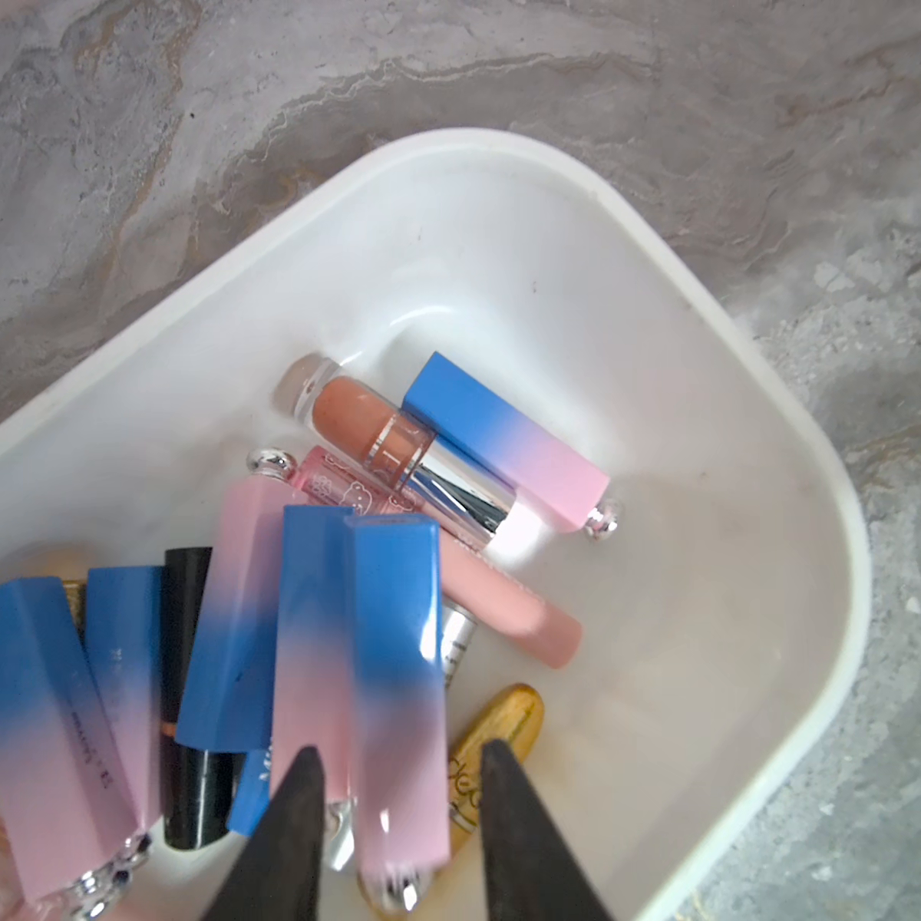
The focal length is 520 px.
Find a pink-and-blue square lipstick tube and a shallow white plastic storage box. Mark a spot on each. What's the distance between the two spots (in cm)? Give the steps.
Pink-and-blue square lipstick tube: at (562, 484), depth ≈ 16.6 cm
Shallow white plastic storage box: at (470, 247), depth ≈ 16.2 cm
Difference across the image ≈ 7.6 cm
Depth difference = 16.6 - 16.2 = 0.4 cm
Distance = √(difference across the image² + depth difference²) = √(7.6² + 0.4²) = 7.6 cm
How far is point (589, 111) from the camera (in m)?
0.208
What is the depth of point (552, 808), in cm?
15.6
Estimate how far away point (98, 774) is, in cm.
13.5
